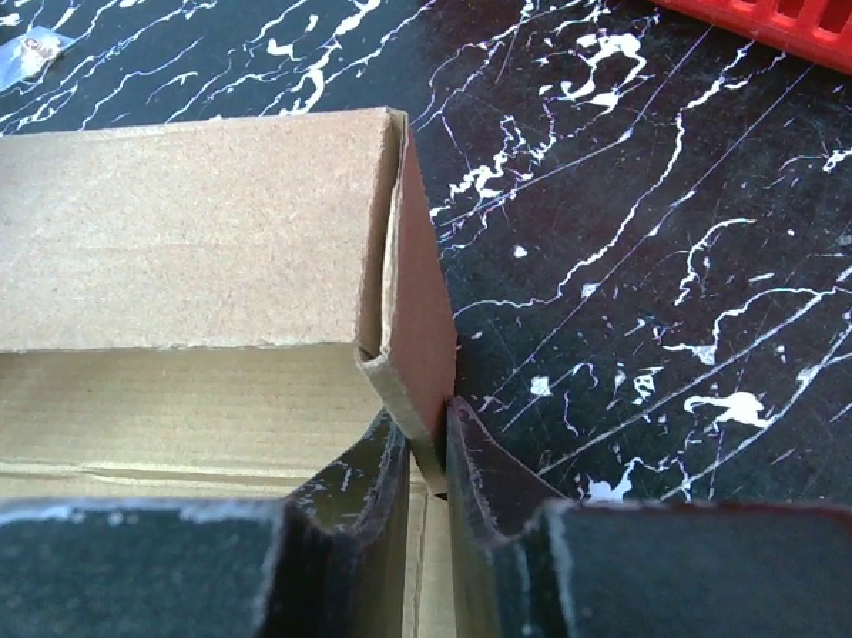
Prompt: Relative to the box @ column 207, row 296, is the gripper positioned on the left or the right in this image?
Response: right

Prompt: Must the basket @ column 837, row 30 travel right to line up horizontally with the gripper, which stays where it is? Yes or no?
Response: no

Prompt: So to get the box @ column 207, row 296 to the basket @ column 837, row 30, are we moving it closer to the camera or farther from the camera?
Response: farther

